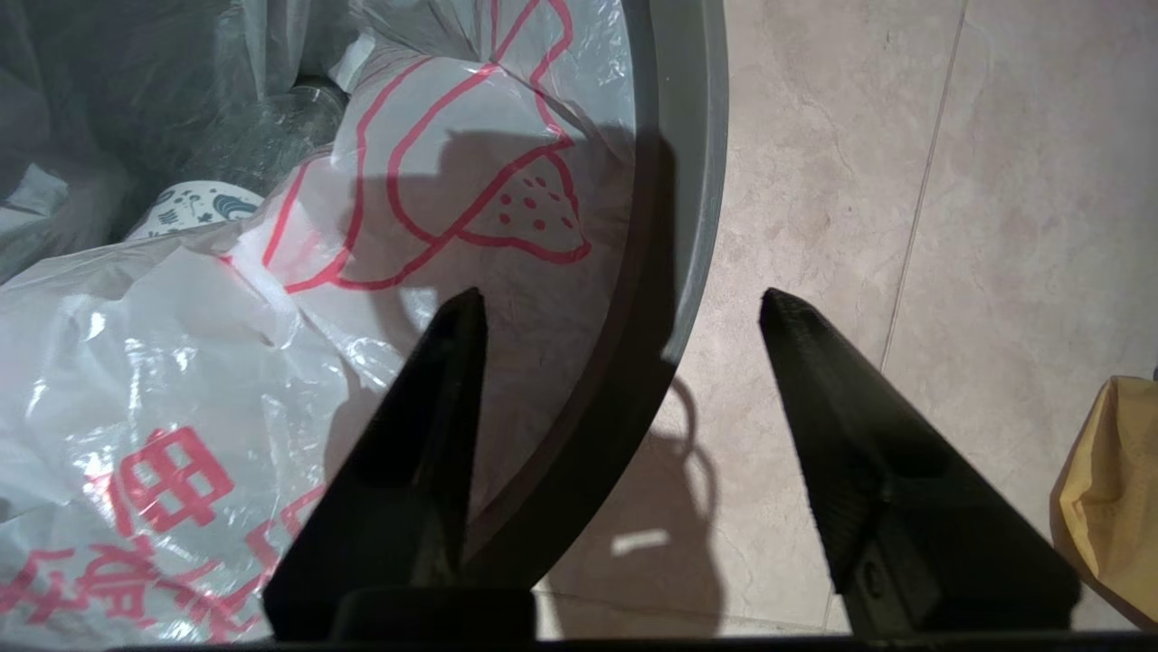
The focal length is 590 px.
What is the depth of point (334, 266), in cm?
11.2
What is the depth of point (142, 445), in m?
0.104
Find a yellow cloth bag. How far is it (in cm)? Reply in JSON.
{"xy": [1107, 496], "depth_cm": 41.8}
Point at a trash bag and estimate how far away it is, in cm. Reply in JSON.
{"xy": [206, 345], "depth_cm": 10.6}
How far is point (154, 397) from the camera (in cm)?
10.5
